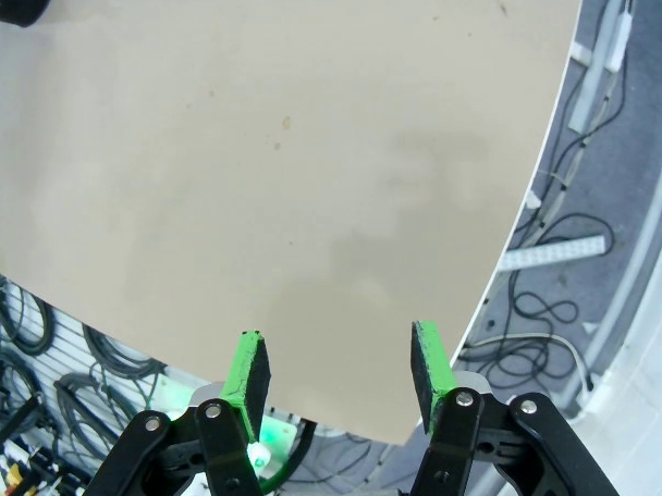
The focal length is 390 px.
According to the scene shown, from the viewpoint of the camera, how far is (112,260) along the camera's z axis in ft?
1.276

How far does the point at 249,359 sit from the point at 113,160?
34.0 cm

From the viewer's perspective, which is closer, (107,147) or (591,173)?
(107,147)

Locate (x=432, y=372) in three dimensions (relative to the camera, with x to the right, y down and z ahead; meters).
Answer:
(0.029, 0.036, 0.108)

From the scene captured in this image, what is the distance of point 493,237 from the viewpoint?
340 mm

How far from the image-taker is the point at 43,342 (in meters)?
0.592

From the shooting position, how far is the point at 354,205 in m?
0.348

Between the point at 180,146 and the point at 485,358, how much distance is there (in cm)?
129.8

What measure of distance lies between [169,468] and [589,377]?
5.443ft

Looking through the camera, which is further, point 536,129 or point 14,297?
point 14,297

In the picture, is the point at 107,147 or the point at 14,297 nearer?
the point at 107,147

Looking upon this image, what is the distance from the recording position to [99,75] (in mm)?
344

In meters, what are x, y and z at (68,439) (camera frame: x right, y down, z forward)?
(-0.569, 0.409, 0.644)

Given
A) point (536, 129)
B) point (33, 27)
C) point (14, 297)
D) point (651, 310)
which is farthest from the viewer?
point (651, 310)

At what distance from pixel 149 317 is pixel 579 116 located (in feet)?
4.468

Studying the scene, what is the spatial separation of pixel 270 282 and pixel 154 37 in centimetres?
27.6

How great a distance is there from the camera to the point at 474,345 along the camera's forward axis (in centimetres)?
131.8

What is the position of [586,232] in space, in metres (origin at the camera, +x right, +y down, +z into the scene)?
(0.894, -0.060, 1.184)

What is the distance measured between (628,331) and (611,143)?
69.8cm

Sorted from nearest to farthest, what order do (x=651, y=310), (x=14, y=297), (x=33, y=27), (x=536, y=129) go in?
(x=536, y=129) < (x=33, y=27) < (x=14, y=297) < (x=651, y=310)

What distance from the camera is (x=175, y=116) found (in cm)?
34.7

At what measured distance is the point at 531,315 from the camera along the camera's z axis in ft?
4.169

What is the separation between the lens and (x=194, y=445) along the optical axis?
0.297 ft
